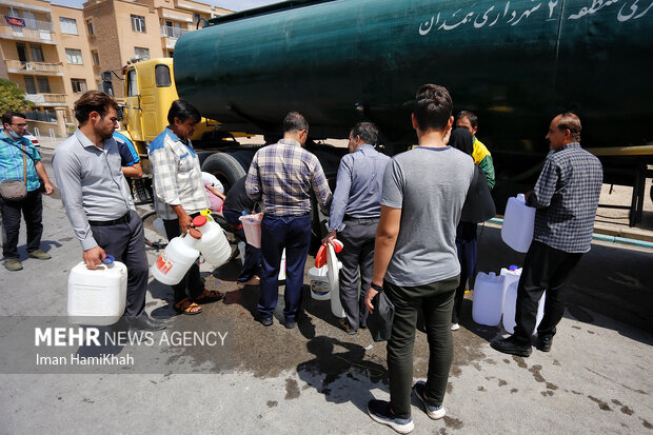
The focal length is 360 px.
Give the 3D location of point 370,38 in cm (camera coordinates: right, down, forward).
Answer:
(44, -181, 368)

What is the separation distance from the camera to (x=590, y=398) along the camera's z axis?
7.80 ft

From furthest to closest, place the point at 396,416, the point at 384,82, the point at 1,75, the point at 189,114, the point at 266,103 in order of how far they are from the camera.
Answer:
1. the point at 1,75
2. the point at 266,103
3. the point at 384,82
4. the point at 189,114
5. the point at 396,416

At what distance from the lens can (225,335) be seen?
312cm

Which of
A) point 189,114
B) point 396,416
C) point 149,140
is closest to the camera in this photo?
point 396,416

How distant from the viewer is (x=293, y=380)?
2555 mm

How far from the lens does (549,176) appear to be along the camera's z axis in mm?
2521

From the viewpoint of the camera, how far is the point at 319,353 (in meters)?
2.88

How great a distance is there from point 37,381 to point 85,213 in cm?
122

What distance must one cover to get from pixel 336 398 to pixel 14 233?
181 inches

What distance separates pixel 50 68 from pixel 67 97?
260cm

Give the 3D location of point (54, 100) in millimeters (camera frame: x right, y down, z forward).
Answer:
(-24821, -10658, 33094)

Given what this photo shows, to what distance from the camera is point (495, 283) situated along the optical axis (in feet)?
10.3

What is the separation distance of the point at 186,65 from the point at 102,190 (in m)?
3.50

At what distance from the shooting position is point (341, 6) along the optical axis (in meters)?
3.95

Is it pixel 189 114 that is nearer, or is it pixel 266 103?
pixel 189 114

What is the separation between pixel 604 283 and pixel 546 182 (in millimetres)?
2407

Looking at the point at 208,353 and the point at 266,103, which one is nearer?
the point at 208,353

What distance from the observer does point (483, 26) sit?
3090mm

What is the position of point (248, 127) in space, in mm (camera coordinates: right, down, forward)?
(-1236, -1410, 5719)

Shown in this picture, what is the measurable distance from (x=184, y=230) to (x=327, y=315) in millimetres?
1514

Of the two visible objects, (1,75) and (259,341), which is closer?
(259,341)

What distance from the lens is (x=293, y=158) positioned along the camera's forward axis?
287cm
